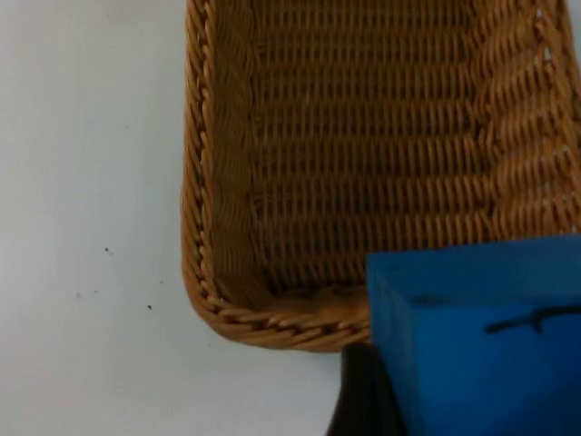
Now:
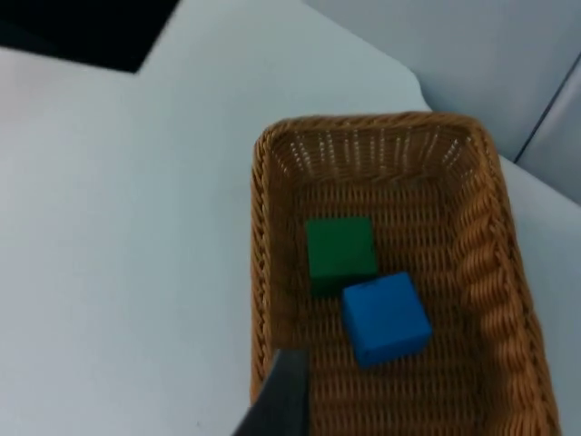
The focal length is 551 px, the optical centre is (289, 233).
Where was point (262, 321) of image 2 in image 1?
[202, 98]
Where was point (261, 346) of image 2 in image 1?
[200, 133]
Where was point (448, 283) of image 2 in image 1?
[461, 77]
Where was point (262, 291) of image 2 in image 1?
[203, 56]
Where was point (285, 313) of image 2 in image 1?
[236, 102]
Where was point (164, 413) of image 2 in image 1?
[61, 234]
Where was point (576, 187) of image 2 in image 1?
out of view
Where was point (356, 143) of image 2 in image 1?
out of view
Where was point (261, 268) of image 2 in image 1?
[202, 22]
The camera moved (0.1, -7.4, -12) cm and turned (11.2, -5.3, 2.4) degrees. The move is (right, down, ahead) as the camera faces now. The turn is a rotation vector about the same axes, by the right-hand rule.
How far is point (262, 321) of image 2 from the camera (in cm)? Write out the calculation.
Match in image 1: (202, 98)
Lens distortion: small
Without the rotation = (202, 98) rotated by (-11.2, 5.3, -2.4) degrees = (252, 212)
Disparity in y = 212 - 321 = -109 px
Pixels from centre = 212 - 233 = -21 px
Depth = (focal length · move down - pixels from centre · move ahead) / disparity = (551 · (-7.4) - (-21) · (-12)) / (-109) = (-4077.4 - 252) / (-109) = -4329.4 / (-109) = 39.7 cm
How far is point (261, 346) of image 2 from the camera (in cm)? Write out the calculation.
Match in image 1: (200, 133)
Lens distortion: small
Without the rotation = (200, 133) rotated by (-11.2, 5.3, -2.4) degrees = (251, 245)
Disparity in y = 245 - 346 = -101 px
Pixels from centre = 245 - 233 = 12 px
Depth = (focal length · move down - pixels from centre · move ahead) / disparity = (551 · (-7.4) - 12 · (-12)) / (-101) = (-4077.4 - (-144)) / (-101) = -3933.4 / (-101) = 38.9 cm
